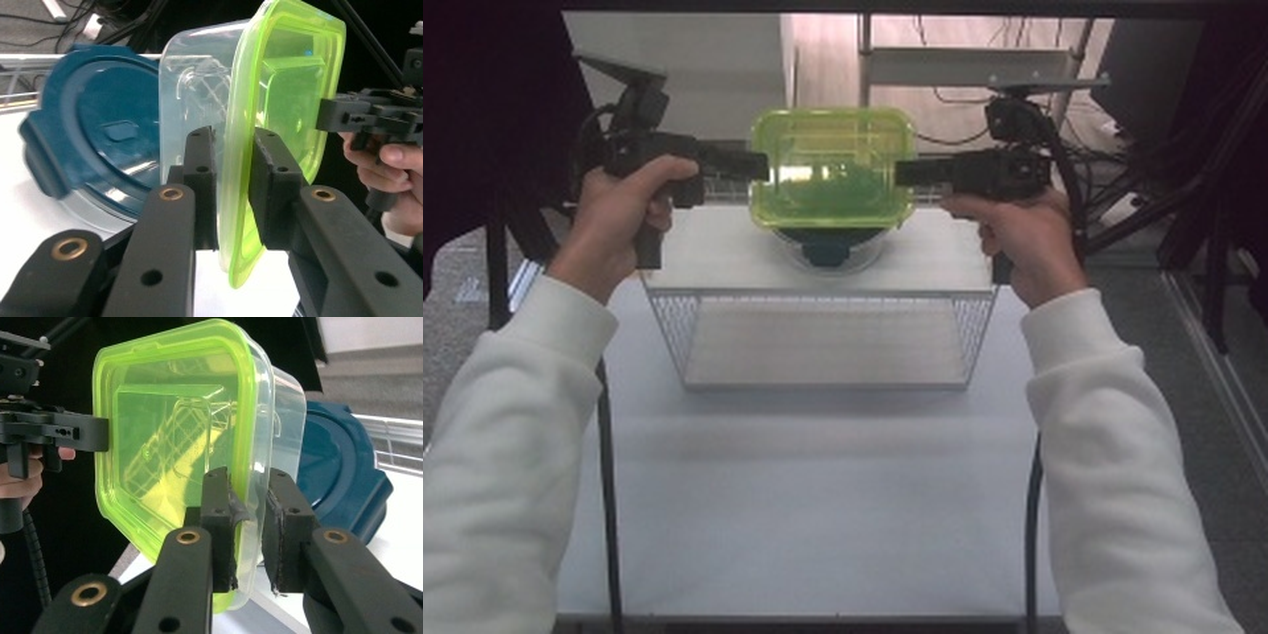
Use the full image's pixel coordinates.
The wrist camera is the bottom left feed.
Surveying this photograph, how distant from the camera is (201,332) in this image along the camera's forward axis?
0.320ft

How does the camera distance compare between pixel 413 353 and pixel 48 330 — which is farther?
pixel 413 353

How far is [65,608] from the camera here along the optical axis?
4.9 cm

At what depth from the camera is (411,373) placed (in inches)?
56.29

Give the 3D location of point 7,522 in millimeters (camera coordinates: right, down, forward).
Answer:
(-178, 41, 255)

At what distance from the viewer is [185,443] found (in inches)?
6.74

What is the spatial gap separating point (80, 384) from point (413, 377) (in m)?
1.555

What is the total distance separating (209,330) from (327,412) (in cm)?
15.8

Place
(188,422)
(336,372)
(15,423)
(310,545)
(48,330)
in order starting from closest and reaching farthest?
(310,545)
(188,422)
(15,423)
(48,330)
(336,372)

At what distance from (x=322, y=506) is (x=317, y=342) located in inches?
76.92

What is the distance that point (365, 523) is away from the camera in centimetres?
17.0

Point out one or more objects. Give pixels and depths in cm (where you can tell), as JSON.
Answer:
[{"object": "held container", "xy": [192, 441]}, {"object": "blue lid", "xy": [337, 467], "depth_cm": 19.2}]

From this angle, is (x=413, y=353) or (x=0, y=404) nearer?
(x=0, y=404)

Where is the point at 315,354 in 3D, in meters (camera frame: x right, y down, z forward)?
(0.694, -0.809, 1.892)

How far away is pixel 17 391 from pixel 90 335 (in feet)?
3.158

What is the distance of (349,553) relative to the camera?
0.202 ft

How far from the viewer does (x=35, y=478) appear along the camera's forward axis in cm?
25.7

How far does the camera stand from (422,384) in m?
1.354
